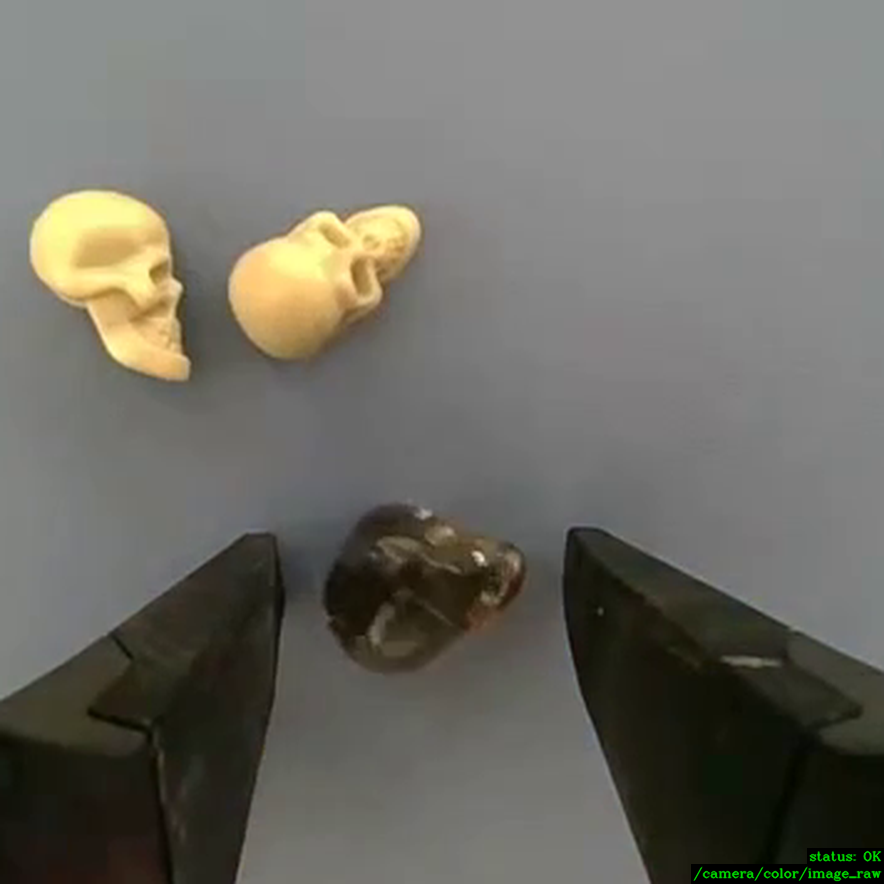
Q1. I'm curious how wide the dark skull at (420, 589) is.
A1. 2.0 cm

